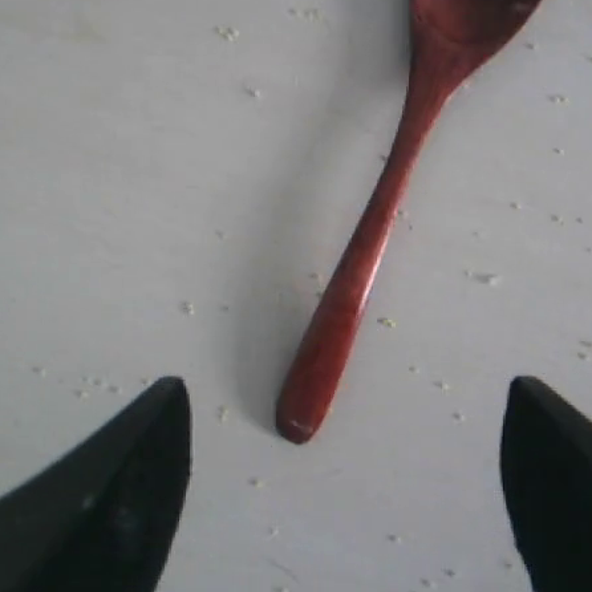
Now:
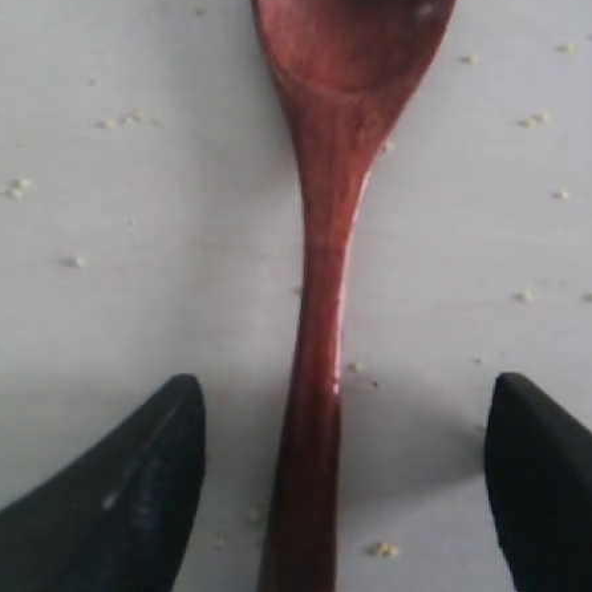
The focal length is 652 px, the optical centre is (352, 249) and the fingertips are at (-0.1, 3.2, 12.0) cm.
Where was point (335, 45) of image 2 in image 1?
[454, 10]
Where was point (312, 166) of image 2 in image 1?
[417, 81]
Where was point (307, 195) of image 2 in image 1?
[409, 98]
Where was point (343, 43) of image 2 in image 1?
[459, 10]
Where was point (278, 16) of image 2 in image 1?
out of view
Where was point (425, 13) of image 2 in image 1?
[516, 8]
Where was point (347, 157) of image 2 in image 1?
[440, 82]
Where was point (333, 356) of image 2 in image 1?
[397, 203]
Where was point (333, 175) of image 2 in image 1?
[429, 91]
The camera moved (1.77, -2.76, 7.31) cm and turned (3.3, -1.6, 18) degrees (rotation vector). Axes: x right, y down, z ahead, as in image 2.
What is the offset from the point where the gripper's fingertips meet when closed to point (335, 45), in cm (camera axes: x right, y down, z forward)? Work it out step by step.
Match in image 1: (454, 10)
Lens distortion: small
Without the rotation = (454, 10) rotated by (-3.3, 1.6, -18) degrees = (398, 28)
Disparity in x = 398 - 335 = 63 px
Pixels from centre = 398 - 352 = 46 px
Depth = (focal length · move right - pixels from centre · move ahead) / disparity = (652 · 1.77 - 46 · 7.31) / 63 = (1154.04 - 336.26) / 63 = 817.78 / 63 = 13.0 cm
Right of the camera = (x - centre x) · depth / focal length = (335 - 352) · 13.0 / 652 = -0.3 cm
Down from the camera = (y - centre y) · depth / focal length = (45 - 249) · 13.0 / 652 = -4.1 cm
From the fingertips = (right, down, depth) - fingertips = (-0.3, -4.1, 13.0) - (-0.1, 3.2, 12.0) = (-0.2, -7.3, 1.0) cm
Between the fingers? no
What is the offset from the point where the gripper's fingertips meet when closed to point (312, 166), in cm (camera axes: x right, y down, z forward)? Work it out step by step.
Match in image 1: (417, 81)
Lens distortion: small
Without the rotation = (417, 81) rotated by (-3.3, 1.6, -18) degrees = (385, 105)
Disparity in x = 385 - 312 = 73 px
Pixels from centre = 385 - 352 = 33 px
Depth = (focal length · move right - pixels from centre · move ahead) / disparity = (652 · 1.77 - 33 · 7.31) / 73 = (1154.04 - 241.23) / 73 = 912.81 / 73 = 12.5 cm
Right of the camera = (x - centre x) · depth / focal length = (312 - 352) · 12.5 / 652 = -0.8 cm
Down from the camera = (y - centre y) · depth / focal length = (166 - 249) · 12.5 / 652 = -1.6 cm
From the fingertips = (right, down, depth) - fingertips = (-0.8, -1.6, 12.5) - (-0.1, 3.2, 12.0) = (-0.7, -4.8, 0.5) cm
Between the fingers? no
